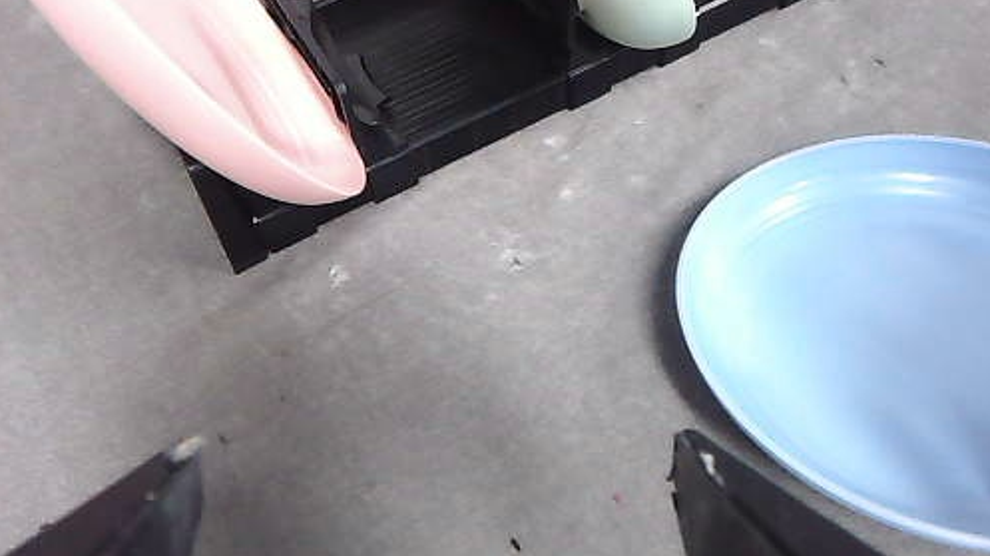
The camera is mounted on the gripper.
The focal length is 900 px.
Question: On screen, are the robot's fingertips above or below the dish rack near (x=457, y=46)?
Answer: below

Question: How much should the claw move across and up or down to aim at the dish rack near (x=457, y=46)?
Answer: 0.008 m to the right, 0.005 m up

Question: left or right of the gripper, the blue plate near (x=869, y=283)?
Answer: right

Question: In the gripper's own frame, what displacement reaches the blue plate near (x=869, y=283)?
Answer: 0.183 m to the right, 0.081 m down, 0.254 m forward

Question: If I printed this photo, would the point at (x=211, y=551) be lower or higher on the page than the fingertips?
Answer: lower

